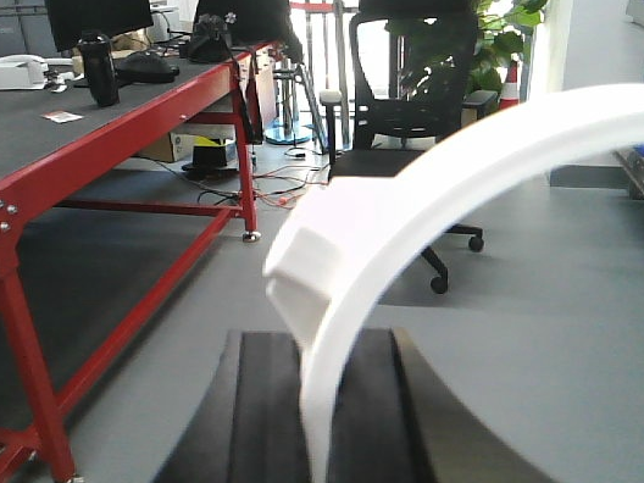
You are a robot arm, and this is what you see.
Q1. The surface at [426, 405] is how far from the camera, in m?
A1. It's roughly 0.086 m from the lens.

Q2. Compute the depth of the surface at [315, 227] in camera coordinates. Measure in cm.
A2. Approximately 9.1 cm.

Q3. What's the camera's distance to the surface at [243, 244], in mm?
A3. The surface at [243, 244] sits about 2547 mm away.

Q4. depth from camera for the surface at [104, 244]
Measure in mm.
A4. Its depth is about 2609 mm.

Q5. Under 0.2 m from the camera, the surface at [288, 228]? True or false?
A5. true

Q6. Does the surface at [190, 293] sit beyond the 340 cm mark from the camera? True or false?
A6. false

